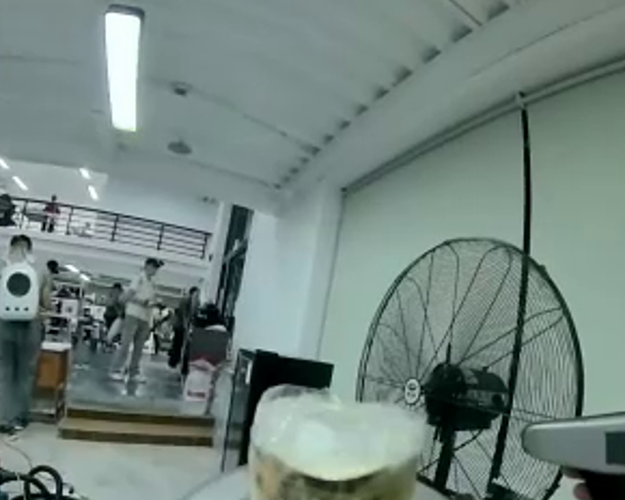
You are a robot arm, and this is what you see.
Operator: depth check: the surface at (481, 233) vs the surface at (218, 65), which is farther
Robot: surface at (218, 65)
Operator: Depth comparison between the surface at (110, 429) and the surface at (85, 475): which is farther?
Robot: surface at (110, 429)
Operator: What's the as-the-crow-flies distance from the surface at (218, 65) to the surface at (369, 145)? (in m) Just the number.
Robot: 1.22
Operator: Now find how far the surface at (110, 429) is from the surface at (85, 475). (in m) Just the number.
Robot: 0.83
